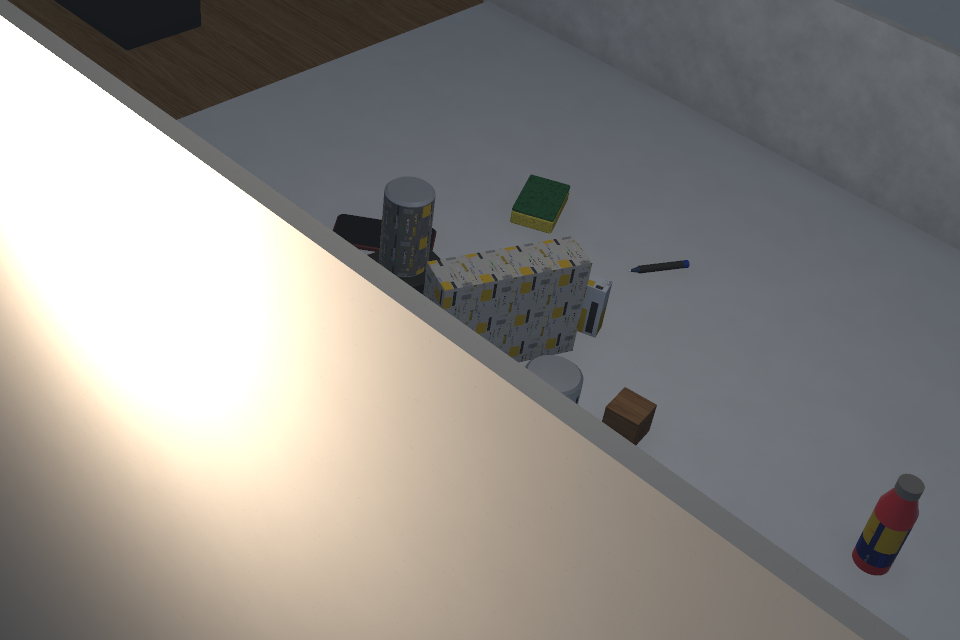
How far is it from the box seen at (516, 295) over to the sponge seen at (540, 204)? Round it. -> approximately 0.4 m
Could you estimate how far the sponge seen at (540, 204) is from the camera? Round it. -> approximately 1.9 m
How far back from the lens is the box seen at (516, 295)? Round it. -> approximately 1.5 m
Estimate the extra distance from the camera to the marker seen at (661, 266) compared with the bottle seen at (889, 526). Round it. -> approximately 0.4 m
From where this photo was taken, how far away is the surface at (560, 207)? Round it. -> approximately 1.9 m
